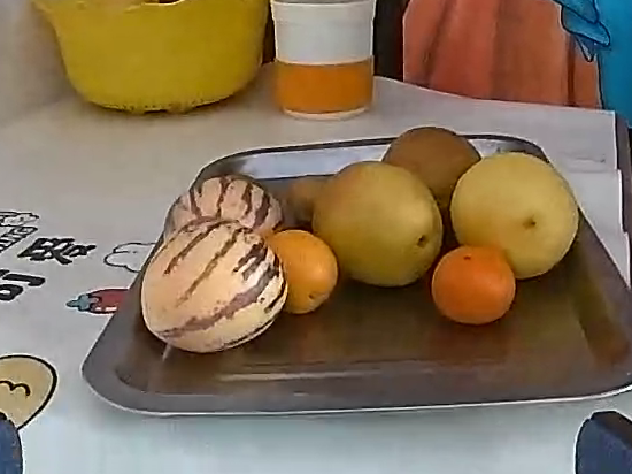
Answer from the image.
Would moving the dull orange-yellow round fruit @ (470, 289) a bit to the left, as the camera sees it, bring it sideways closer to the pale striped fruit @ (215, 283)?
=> Yes
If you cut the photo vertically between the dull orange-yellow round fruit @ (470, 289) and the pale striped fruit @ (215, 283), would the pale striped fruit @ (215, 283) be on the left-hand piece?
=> Yes
